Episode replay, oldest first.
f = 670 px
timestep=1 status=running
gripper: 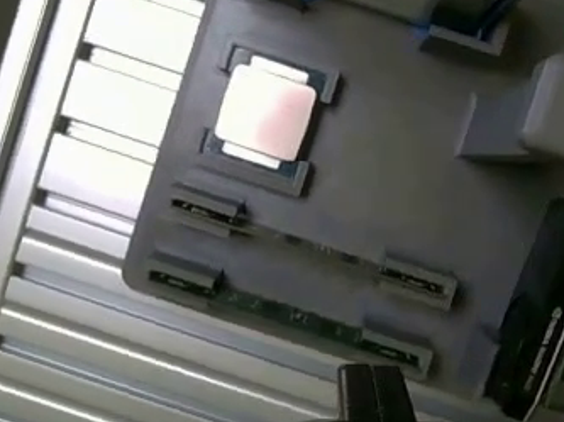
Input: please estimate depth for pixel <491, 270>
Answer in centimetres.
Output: 33.1 centimeters.
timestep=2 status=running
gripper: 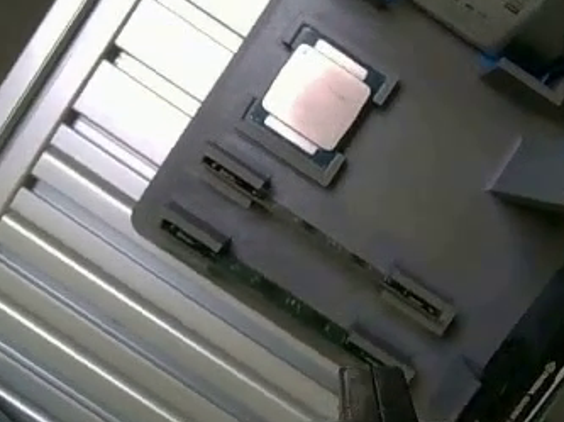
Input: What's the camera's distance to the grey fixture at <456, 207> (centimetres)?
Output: 33.1 centimeters.
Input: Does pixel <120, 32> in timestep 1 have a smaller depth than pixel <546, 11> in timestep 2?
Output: No.
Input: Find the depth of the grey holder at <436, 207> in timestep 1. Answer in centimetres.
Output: 33.2 centimeters.
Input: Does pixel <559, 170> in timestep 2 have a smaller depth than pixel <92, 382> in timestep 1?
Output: Yes.
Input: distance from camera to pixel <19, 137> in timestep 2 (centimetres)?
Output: 35.5 centimeters.
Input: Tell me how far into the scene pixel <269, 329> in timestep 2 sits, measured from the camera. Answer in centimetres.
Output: 35.1 centimeters.
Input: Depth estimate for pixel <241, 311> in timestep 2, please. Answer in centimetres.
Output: 35.1 centimeters.
